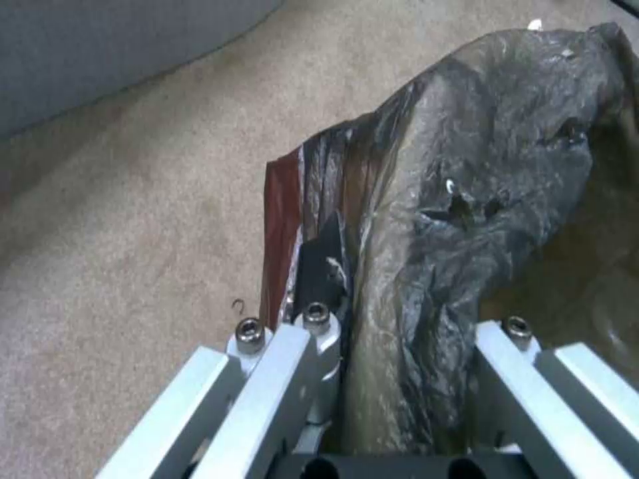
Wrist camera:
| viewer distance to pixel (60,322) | 33.8 centimetres |
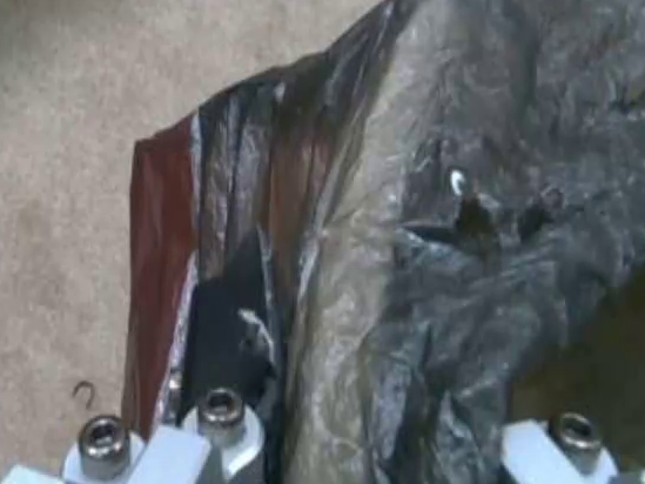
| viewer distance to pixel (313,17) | 62.1 centimetres |
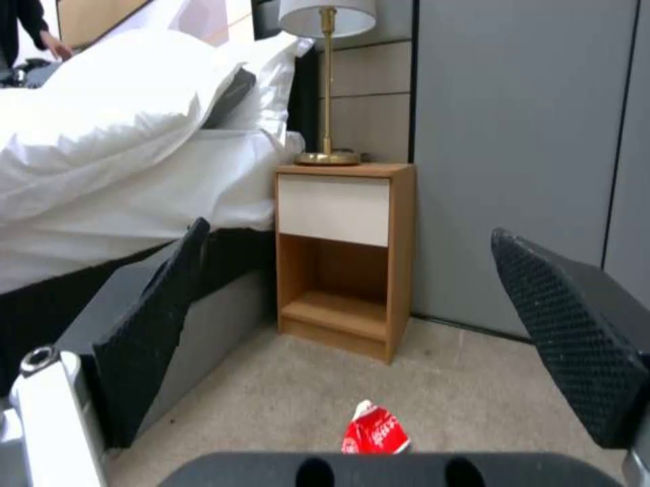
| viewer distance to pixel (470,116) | 104.1 centimetres |
